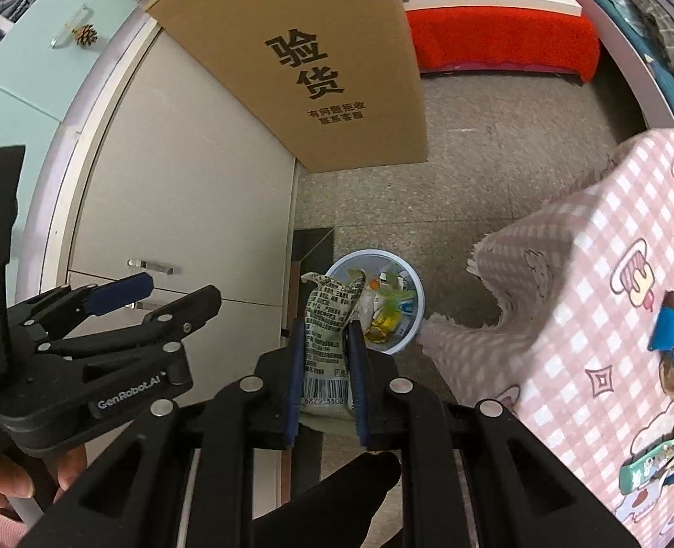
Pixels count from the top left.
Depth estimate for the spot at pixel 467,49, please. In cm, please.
70.7 cm
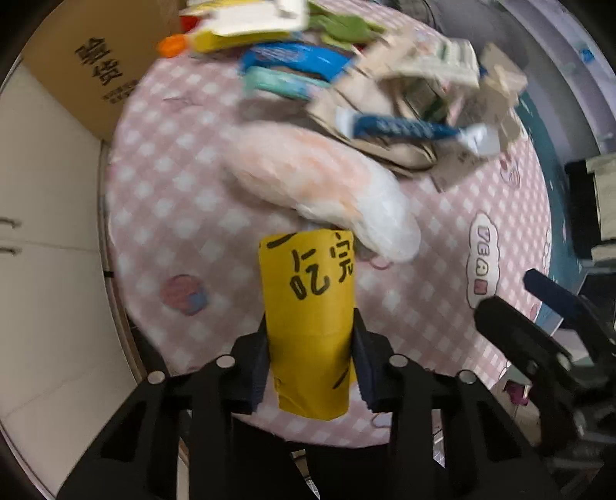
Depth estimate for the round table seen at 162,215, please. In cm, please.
13.5 cm
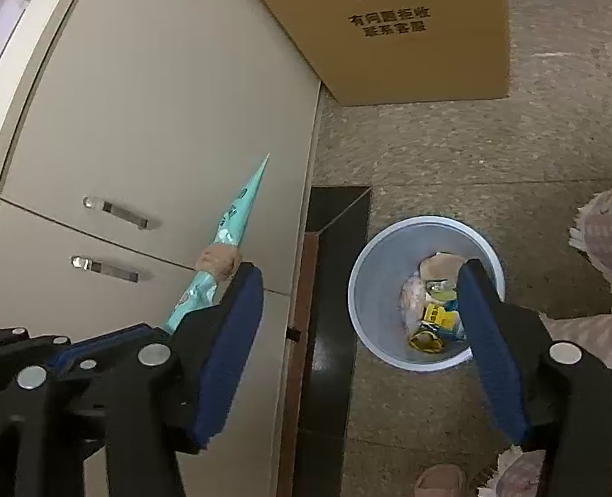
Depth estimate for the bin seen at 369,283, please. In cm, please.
74.6 cm
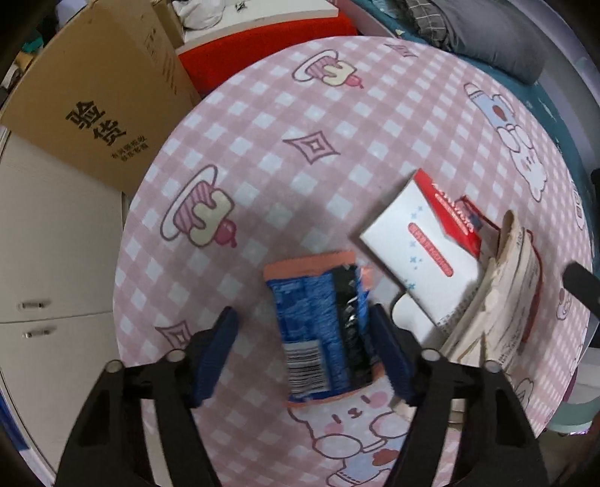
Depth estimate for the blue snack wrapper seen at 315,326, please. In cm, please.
10.1 cm
